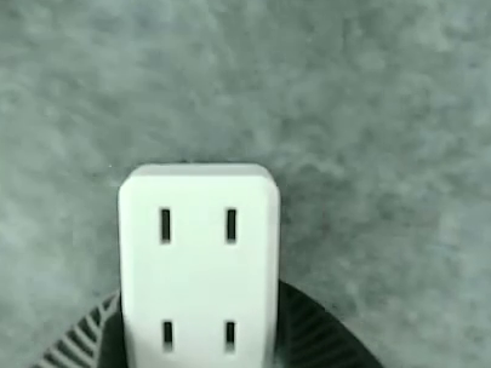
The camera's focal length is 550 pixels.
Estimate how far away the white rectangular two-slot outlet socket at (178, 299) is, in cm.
10.4
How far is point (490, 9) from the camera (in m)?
0.117
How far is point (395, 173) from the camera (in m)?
0.123
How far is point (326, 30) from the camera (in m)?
0.115
